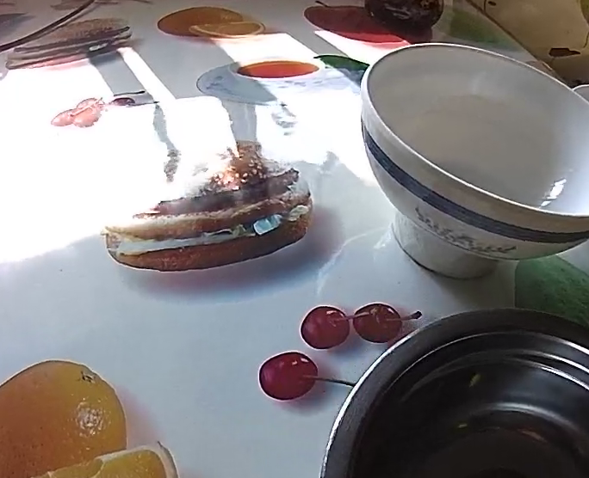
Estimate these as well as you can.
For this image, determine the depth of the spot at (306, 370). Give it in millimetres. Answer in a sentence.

In this image, the depth of the spot at (306, 370) is roughly 184 millimetres.

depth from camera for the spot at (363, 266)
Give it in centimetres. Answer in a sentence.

Along the camera's viewing axis, the spot at (363, 266) is 22.1 centimetres out.

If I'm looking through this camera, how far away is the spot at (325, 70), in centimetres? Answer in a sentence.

The estimated depth of the spot at (325, 70) from the camera is 33.9 centimetres.

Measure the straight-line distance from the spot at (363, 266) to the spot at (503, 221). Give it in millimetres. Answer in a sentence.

The segment joining the spot at (363, 266) and the spot at (503, 221) has a length of 75 millimetres.

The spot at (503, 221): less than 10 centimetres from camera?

No

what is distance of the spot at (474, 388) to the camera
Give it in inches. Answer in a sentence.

The camera sees the spot at (474, 388) at a depth of 6.0 inches.

